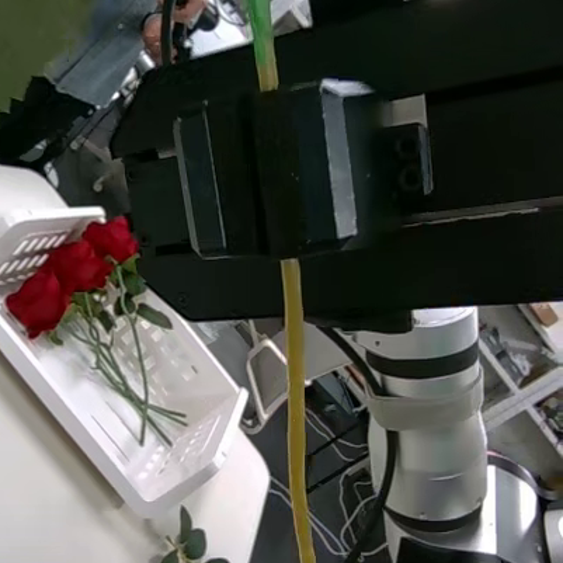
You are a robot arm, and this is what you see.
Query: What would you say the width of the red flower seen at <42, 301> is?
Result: Around 6.3cm.
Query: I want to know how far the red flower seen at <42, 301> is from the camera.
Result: Around 65.8cm.
